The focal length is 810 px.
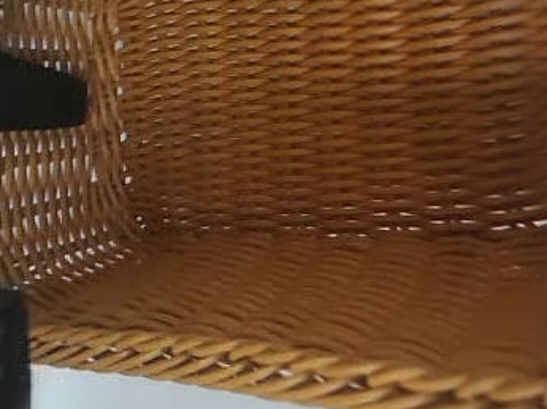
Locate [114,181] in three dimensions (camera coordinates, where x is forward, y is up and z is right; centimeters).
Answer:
(40.6, 1.2, -7.8)

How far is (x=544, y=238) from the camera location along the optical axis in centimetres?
28.2

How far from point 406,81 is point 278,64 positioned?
0.218ft

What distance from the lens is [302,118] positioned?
350 millimetres

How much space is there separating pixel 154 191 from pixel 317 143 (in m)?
0.102

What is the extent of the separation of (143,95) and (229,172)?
6.7 cm

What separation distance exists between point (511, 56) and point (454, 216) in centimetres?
6.4

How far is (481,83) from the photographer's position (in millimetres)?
295

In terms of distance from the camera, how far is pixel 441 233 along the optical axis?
1.015 ft

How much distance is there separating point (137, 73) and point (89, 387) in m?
0.185

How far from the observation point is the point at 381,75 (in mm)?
323

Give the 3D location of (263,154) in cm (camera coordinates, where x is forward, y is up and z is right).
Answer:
(36.5, 2.2, -0.4)

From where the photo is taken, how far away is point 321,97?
0.343 m

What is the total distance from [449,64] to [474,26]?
1.7 centimetres

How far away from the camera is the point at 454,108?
0.303 metres

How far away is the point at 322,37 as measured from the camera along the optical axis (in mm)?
340

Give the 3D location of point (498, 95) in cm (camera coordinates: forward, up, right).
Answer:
(29.1, 4.0, 8.2)

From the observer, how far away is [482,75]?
0.294 meters
